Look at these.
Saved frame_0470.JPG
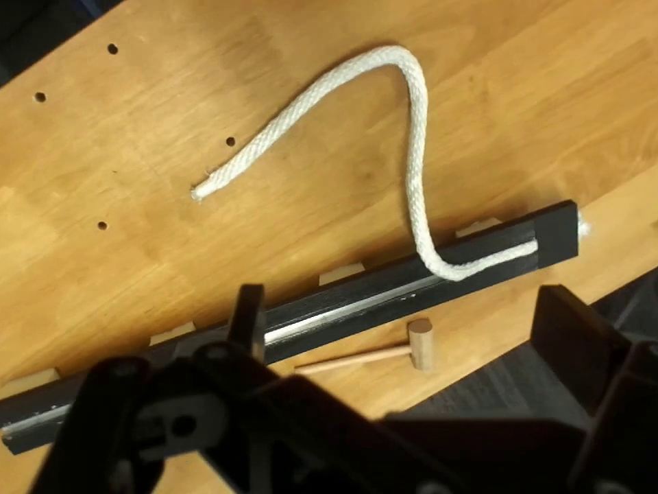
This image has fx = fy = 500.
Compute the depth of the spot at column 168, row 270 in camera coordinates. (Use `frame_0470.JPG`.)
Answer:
Close to 54.7 cm.
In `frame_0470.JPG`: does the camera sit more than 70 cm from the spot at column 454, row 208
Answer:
No
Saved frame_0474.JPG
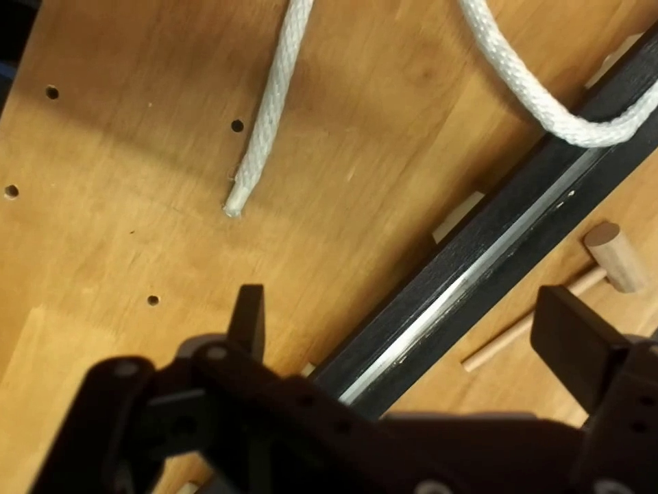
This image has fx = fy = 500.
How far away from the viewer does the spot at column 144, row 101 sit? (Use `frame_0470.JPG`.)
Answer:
Roughly 46.9 cm from the viewpoint.
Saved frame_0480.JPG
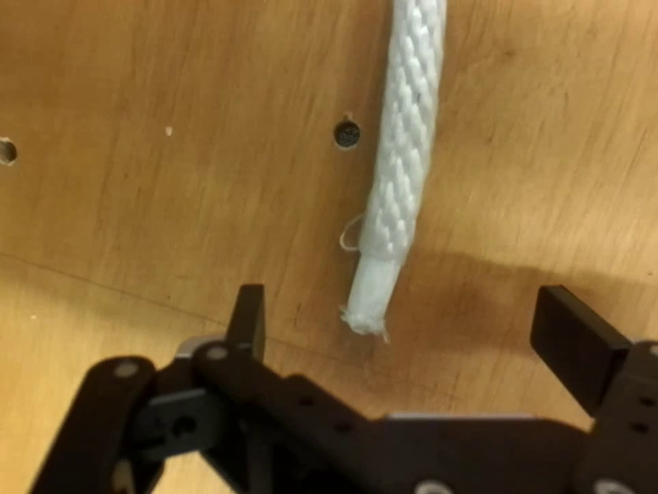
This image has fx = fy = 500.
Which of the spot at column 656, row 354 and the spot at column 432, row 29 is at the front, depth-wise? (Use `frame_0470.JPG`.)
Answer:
The nearer one is the spot at column 656, row 354.
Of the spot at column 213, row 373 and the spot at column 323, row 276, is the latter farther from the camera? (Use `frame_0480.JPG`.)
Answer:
Yes
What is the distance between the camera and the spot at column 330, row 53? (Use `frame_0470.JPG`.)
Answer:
About 48.5 cm.
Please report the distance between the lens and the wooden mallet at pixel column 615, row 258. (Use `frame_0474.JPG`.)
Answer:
Roughly 43.8 cm from the viewpoint.
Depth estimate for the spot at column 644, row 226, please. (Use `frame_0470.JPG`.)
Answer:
It's 64.9 cm away.
